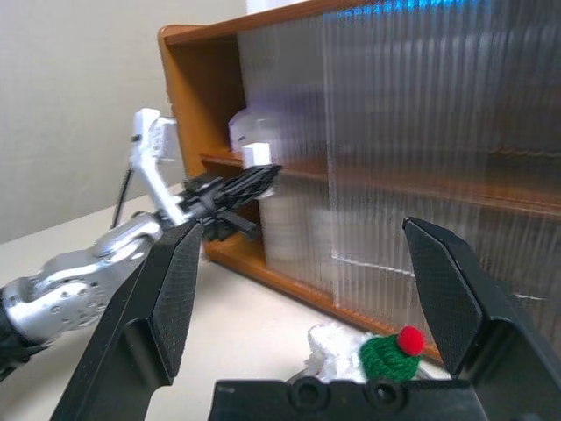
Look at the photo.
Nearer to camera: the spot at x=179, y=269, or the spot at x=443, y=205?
the spot at x=179, y=269

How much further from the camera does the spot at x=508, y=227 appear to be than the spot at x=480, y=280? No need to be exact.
~15 centimetres

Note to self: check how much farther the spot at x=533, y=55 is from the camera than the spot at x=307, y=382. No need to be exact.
~13 centimetres

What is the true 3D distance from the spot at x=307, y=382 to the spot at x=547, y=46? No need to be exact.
~23 centimetres

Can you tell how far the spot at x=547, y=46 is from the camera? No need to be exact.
~19 centimetres

